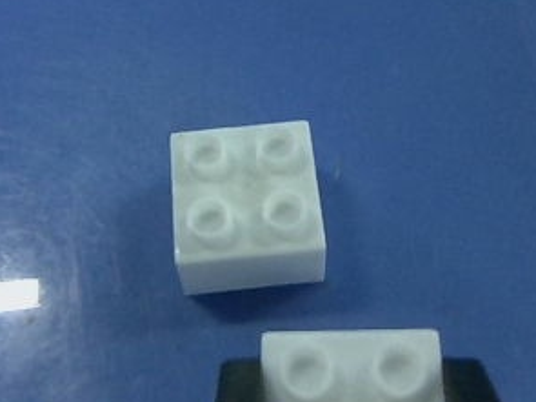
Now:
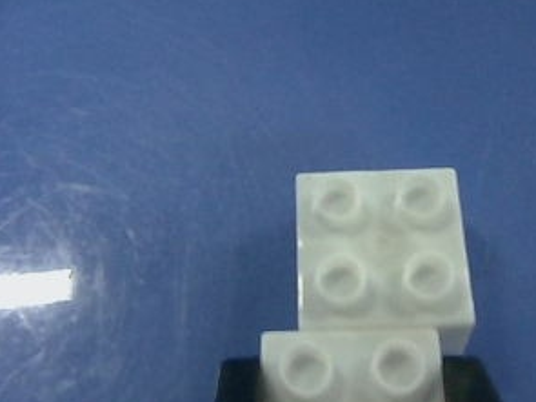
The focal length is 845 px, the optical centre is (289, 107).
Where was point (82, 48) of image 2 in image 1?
out of view
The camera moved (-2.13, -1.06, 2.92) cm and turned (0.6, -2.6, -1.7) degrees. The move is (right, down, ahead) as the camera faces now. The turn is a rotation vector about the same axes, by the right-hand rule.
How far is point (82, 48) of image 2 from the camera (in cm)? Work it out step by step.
In image 1: out of view, so can't triangulate
Depth ≈ 21.3 cm
